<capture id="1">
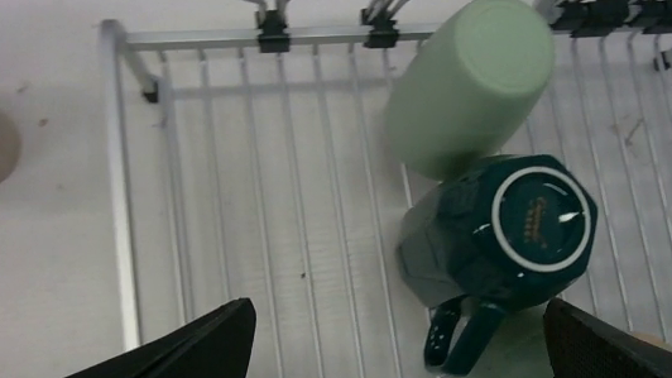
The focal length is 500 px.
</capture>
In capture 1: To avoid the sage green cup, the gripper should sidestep left.
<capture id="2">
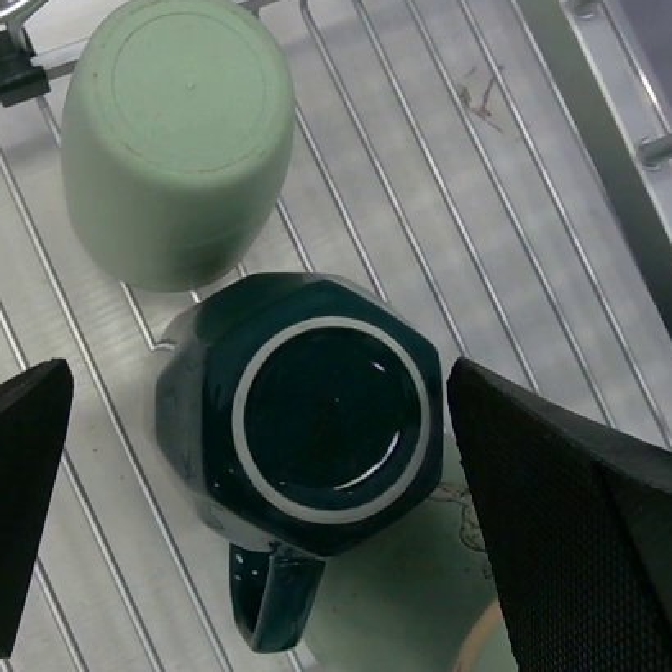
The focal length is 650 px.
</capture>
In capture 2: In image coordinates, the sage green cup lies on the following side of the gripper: left.
